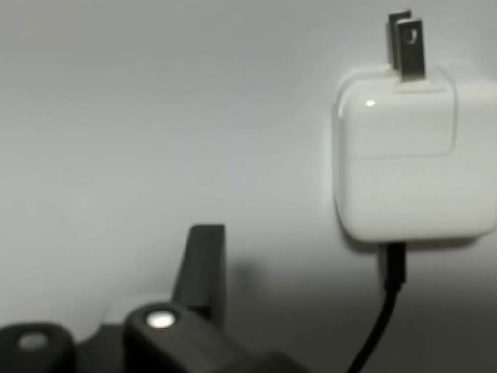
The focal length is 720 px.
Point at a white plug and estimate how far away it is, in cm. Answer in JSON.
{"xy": [421, 123], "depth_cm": 20.0}
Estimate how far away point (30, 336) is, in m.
0.11
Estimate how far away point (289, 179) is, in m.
0.22
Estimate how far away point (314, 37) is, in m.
0.21
